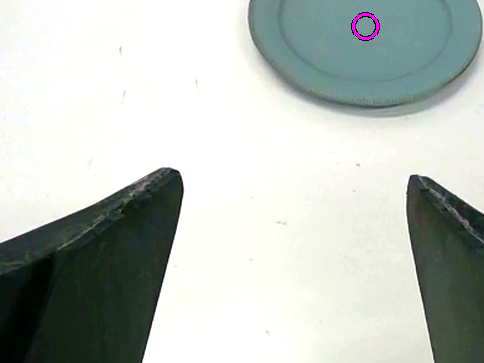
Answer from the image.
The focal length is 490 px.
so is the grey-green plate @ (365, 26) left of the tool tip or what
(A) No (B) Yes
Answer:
(A) No
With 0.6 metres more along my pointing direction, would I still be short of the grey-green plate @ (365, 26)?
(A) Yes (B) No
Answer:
(B) No
